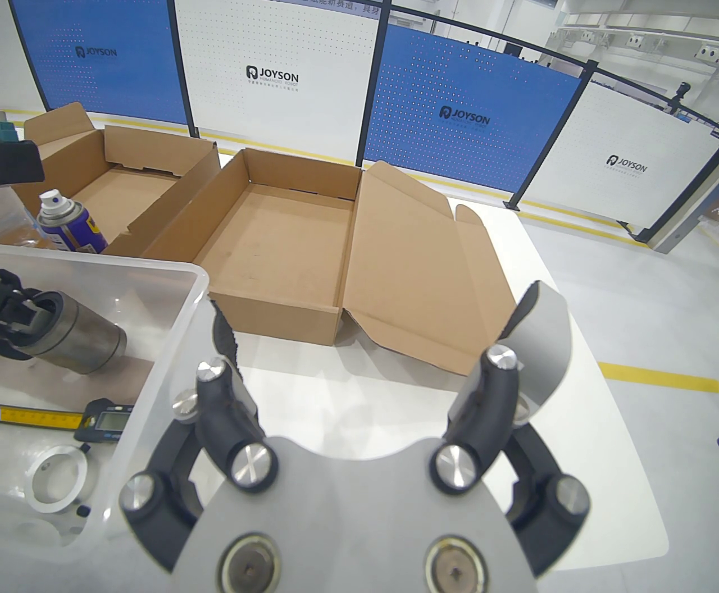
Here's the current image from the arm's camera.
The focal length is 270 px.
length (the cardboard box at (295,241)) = 48.3 cm.
